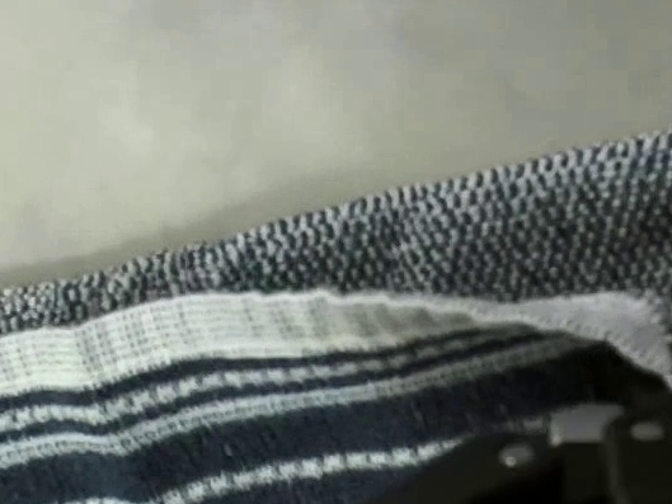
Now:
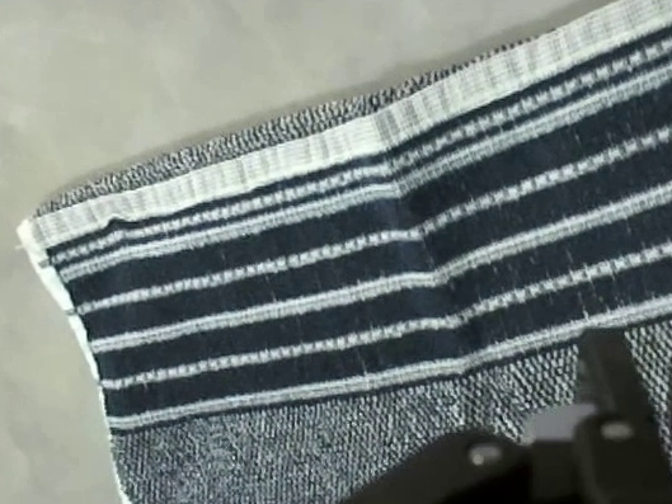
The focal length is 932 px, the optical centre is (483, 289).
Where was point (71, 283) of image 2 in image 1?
out of view
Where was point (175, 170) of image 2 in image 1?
out of view
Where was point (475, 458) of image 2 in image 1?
on the gripper
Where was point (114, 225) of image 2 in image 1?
out of view
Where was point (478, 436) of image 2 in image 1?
on the gripper
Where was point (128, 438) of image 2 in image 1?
out of view
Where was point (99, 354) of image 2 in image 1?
out of view
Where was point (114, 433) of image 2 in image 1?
out of view
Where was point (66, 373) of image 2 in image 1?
out of view
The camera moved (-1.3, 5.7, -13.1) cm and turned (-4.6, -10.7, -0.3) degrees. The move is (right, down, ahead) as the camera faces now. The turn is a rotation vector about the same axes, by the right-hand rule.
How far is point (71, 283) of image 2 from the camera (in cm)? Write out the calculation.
Same point in image 1: out of view, so can't triangulate
Estimated depth ≈ 46.3 cm
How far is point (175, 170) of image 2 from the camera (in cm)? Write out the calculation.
Same point in image 1: out of view, so can't triangulate
Estimated depth ≈ 41.8 cm
